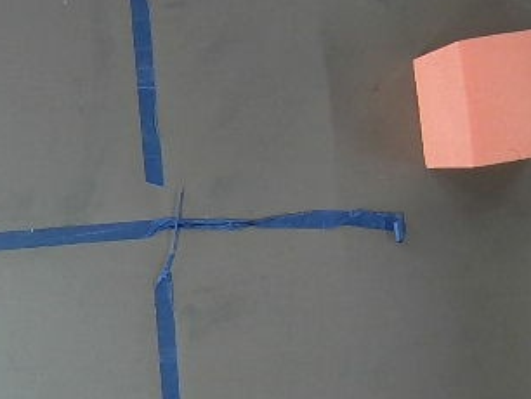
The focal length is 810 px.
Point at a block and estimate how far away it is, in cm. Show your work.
Pixel: (502, 96)
Opposite edges: (495, 34), (513, 160)
Size in pixels = sqrt((513 - 495)^2 + (160 - 34)^2) = 127 px
Real size: about 6.0 cm
Depth = focal length * real size / size in pixels = 810 * 6.0 / 127 = 38.3 cm
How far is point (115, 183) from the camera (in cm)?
44.0
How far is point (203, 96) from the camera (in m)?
0.436
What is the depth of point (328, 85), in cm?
43.7
